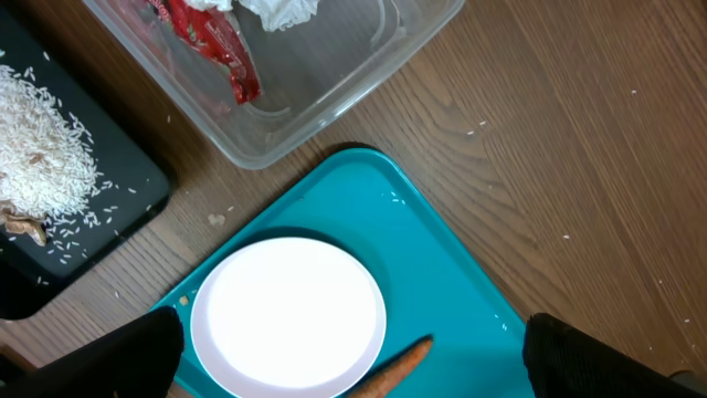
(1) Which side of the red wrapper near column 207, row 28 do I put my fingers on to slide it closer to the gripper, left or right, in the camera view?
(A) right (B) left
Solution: B
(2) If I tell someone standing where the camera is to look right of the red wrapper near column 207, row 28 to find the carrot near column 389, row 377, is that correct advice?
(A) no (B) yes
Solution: B
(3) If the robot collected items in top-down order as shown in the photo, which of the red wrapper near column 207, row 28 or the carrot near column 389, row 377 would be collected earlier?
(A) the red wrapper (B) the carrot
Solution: A
